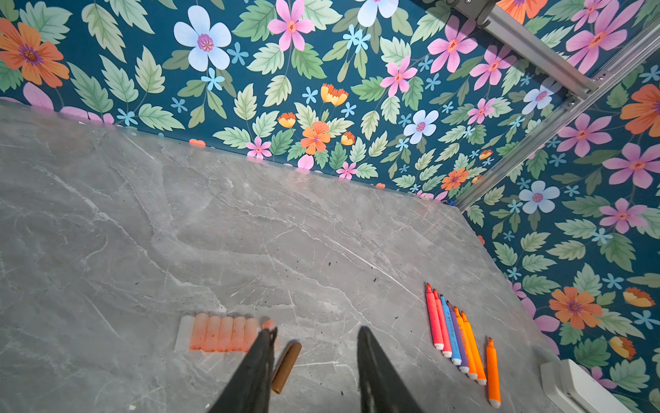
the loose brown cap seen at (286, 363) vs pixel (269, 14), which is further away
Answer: pixel (269, 14)
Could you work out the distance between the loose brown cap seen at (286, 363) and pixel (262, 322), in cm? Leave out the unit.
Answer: 6.0
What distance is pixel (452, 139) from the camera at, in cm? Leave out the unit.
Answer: 63.3
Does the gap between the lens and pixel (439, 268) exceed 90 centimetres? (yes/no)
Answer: No
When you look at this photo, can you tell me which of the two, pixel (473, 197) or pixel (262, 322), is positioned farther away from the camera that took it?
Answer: pixel (473, 197)
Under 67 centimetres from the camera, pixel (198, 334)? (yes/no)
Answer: Yes
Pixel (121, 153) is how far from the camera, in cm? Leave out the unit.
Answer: 40.5
